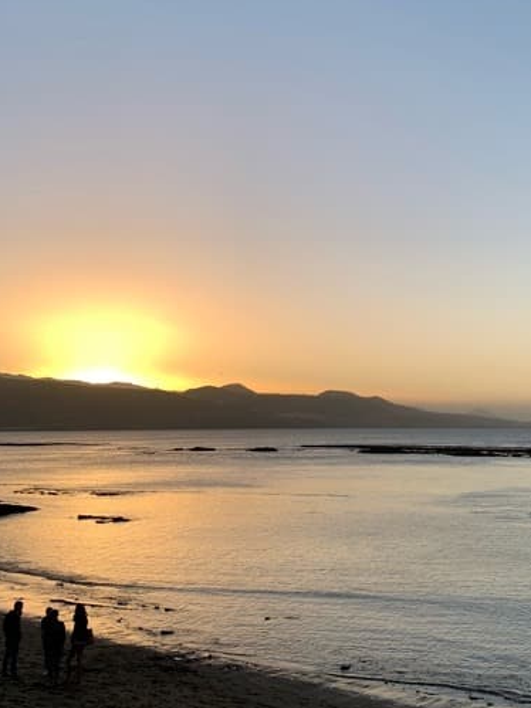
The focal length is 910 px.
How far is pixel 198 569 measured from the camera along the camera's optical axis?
46.4 m

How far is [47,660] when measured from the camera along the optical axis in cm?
2273

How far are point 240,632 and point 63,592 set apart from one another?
10.8 m

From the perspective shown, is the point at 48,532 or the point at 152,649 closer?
the point at 152,649

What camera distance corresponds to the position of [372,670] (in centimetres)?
2631

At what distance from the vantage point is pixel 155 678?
23983 mm

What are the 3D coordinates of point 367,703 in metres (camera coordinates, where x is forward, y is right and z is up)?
(22.72, 2.53, -8.62)

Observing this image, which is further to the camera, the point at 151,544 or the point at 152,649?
the point at 151,544

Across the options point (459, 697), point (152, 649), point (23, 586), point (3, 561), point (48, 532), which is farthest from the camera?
point (48, 532)

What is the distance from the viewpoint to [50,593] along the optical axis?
3850 centimetres

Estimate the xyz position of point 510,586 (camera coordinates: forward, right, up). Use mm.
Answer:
(40973, 11078, -10551)

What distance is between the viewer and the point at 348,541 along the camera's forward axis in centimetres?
5716

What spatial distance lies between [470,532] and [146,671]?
132 feet

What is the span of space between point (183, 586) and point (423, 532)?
24702mm

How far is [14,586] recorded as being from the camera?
40352 millimetres

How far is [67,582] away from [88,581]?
3.35 ft

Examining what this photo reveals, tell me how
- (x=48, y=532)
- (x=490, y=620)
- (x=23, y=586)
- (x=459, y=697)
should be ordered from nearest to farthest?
(x=459, y=697) → (x=490, y=620) → (x=23, y=586) → (x=48, y=532)

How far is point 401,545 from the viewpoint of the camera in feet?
181

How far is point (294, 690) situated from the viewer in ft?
77.6

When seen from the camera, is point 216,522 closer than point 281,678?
No

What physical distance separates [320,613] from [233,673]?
1010cm

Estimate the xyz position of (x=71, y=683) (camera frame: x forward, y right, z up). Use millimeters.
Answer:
(22769, -4656, -7986)

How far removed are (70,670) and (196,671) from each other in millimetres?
3584
